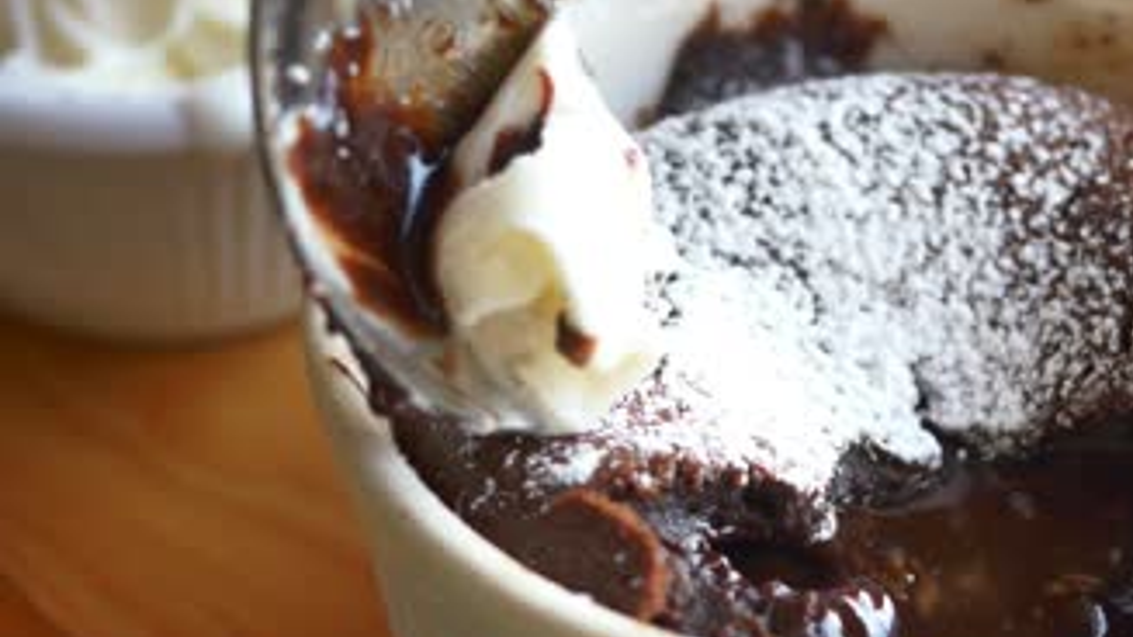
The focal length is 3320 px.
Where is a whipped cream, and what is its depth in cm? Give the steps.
Location: (552, 244)
Edges: (542, 32), (566, 431)
Size in the image = √((566 − 542)² + (431 − 32)²) = 400 px
True size ≈ 2.8 cm
Distance = focal length × true size / size in the image = 3320 × 2.8 / 400 = 23.2 cm
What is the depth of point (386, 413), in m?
0.236
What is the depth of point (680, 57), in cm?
28.6
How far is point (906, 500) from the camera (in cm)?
25.4
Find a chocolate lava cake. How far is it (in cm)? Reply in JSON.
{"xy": [951, 382], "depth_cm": 25.8}
